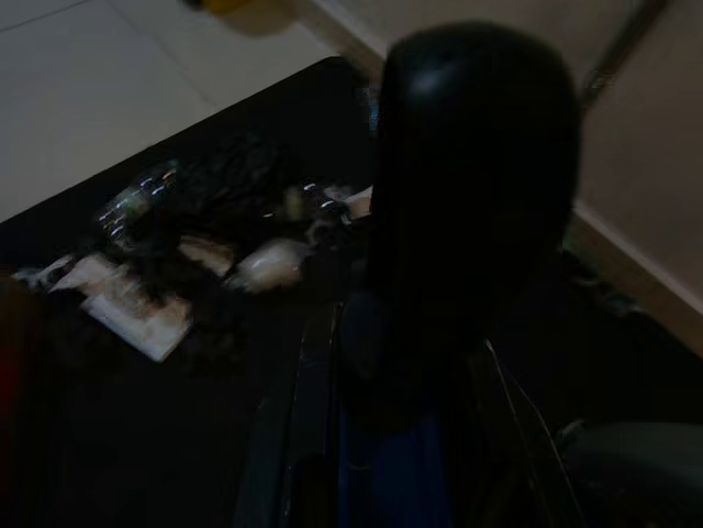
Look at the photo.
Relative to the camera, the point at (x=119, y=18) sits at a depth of 0.962 m.
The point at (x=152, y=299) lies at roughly 0.635 m from the camera.
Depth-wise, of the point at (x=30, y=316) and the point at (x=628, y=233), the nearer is the point at (x=30, y=316).
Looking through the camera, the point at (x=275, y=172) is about 0.687 m away.
